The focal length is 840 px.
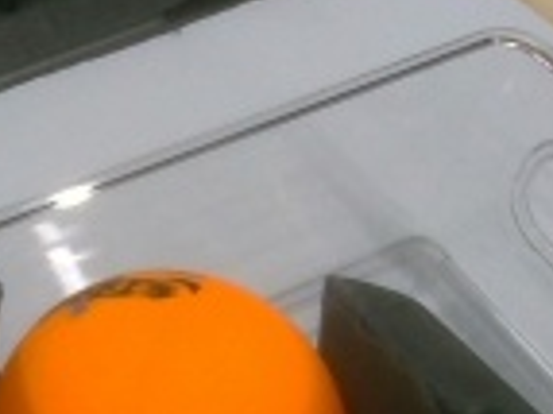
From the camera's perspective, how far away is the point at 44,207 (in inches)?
6.46

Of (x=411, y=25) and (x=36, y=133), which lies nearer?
(x=36, y=133)

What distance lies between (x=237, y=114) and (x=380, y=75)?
105mm

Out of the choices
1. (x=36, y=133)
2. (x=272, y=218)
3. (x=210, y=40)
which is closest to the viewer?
(x=272, y=218)

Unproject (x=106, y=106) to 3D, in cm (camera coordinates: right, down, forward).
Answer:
(-5.9, -3.5, 29.2)

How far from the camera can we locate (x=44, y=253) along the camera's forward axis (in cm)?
17.5

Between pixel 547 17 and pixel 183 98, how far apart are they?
0.169 m

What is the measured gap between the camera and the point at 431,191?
250 millimetres

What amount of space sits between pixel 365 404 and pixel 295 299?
161 mm

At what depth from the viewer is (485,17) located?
35.0 cm

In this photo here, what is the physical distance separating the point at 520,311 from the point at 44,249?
0.142m

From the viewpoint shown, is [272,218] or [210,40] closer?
[272,218]

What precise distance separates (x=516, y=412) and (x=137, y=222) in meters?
0.125

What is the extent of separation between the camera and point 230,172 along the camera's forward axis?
19.3cm

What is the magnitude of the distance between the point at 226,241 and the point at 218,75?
0.110 m

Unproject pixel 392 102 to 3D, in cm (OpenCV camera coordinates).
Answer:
(2.5, -2.4, 21.0)

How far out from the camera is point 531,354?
9.64 inches

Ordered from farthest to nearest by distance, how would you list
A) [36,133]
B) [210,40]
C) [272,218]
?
[210,40], [36,133], [272,218]

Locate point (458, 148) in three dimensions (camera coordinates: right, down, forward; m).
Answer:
(0.045, -0.014, 0.237)

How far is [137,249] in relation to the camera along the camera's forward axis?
19.4cm

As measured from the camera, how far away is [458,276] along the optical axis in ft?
0.850

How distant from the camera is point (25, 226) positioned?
0.165 meters
